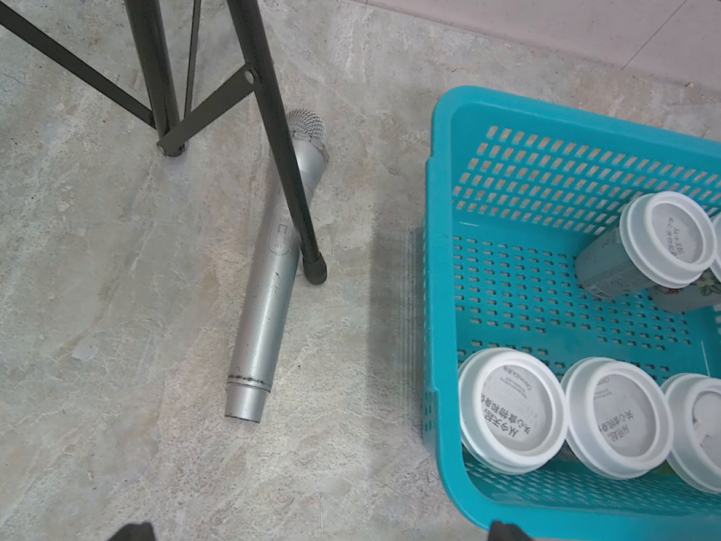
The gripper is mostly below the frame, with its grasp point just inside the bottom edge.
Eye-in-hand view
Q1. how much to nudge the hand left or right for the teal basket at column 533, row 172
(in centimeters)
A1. Looks like 17 cm right.

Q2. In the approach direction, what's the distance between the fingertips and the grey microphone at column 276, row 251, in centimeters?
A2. 22 cm.

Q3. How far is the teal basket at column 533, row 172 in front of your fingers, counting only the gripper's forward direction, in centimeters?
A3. Roughly 27 cm.

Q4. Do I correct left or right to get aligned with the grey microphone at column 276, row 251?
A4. Pretty sure it's left.

